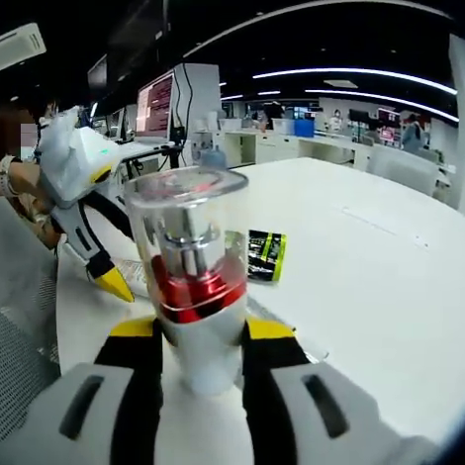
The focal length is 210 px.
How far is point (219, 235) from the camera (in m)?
0.064
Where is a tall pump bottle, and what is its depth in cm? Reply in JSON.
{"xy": [191, 287], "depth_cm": 6.9}
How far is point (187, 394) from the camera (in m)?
0.130
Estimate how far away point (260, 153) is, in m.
2.859
